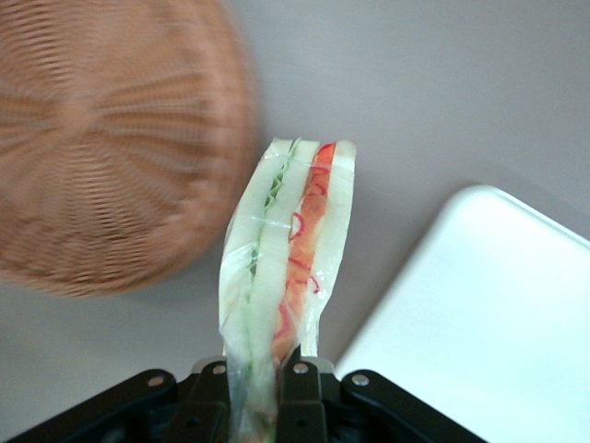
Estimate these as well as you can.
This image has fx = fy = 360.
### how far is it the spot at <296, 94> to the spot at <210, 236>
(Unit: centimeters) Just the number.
13.6

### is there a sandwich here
yes

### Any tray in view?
yes

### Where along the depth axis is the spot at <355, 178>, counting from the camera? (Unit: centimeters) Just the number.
31.8

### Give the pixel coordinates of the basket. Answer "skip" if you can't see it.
<101, 138>

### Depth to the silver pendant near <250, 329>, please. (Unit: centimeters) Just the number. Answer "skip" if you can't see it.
skip

